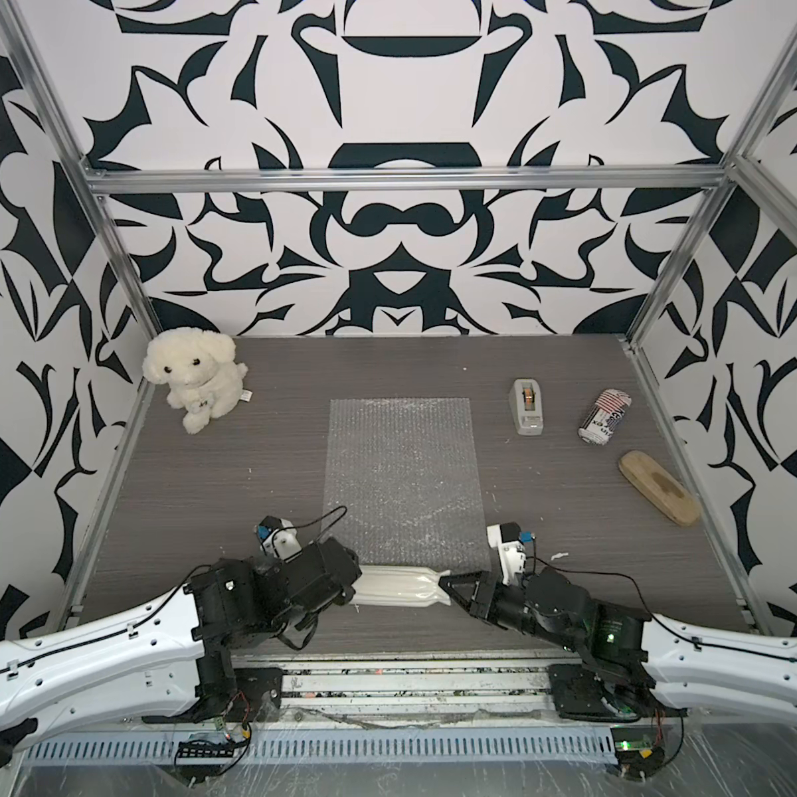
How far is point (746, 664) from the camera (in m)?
0.52
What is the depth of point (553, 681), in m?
0.76
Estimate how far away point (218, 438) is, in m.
1.06
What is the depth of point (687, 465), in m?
1.07
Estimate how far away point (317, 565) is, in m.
0.54
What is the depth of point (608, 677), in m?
0.62
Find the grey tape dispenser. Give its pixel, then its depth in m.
(527, 396), 1.057 m
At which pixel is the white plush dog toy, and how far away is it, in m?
(207, 381), 0.997 m
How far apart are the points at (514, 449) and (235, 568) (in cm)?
66.3
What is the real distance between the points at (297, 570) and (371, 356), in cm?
76.7
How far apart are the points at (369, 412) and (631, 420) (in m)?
0.56
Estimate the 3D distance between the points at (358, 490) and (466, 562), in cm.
23.7
